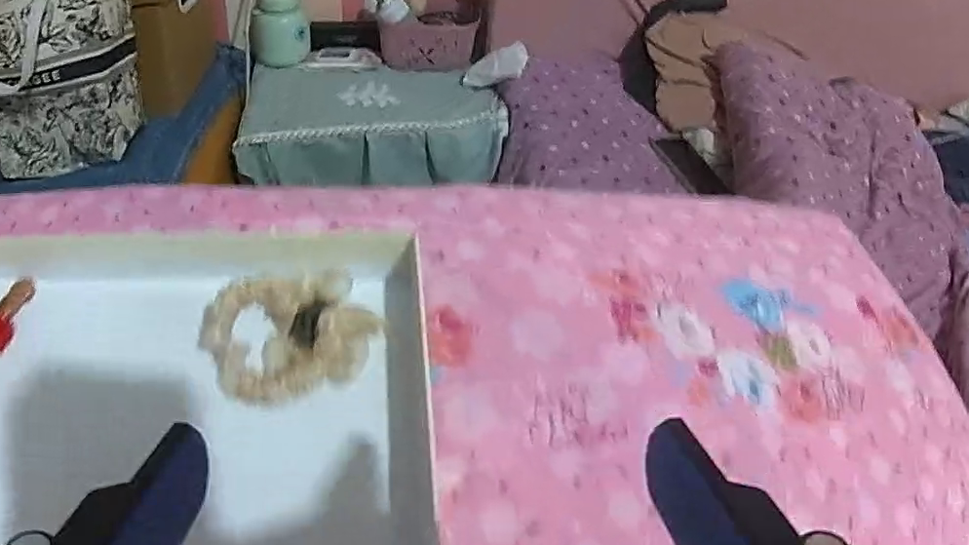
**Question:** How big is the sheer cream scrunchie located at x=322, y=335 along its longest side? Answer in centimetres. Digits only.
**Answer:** 9.4

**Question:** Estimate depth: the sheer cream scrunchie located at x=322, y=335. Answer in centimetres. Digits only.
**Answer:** 28.1

